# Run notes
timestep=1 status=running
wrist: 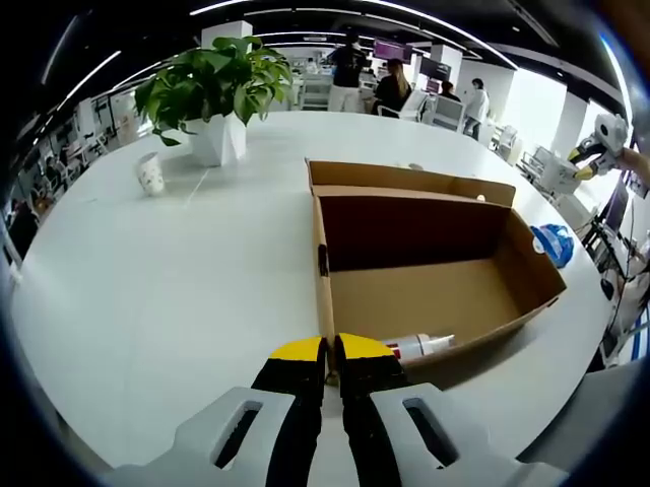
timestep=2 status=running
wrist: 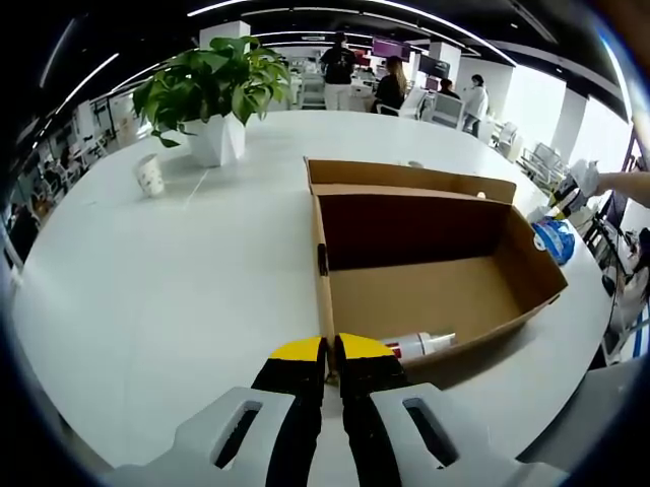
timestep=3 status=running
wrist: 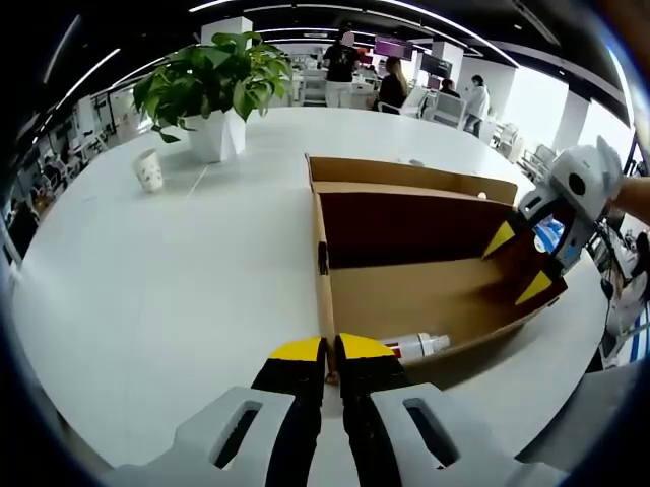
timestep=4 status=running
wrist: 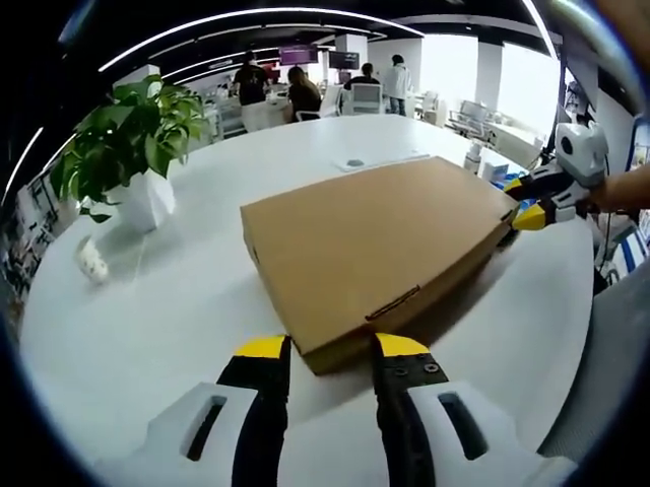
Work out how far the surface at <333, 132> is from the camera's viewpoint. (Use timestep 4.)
Around 71.3 centimeters.

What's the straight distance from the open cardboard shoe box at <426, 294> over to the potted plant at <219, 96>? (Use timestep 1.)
Around 47.6 centimeters.

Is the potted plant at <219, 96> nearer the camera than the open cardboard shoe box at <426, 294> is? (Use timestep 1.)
No.

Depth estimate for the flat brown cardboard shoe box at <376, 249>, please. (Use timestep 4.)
Around 14.5 centimeters.

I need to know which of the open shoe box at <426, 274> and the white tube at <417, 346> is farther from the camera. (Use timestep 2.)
The open shoe box.

